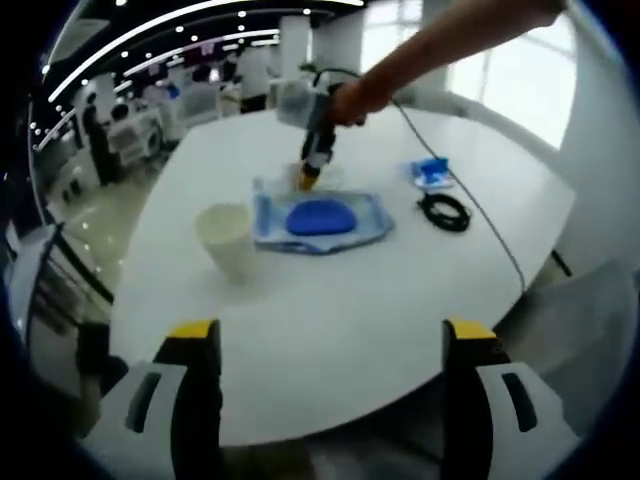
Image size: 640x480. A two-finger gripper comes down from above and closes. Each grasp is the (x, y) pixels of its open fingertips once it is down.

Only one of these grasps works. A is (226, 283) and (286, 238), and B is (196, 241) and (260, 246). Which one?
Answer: B

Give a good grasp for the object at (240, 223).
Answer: [[198, 256], [262, 227]]

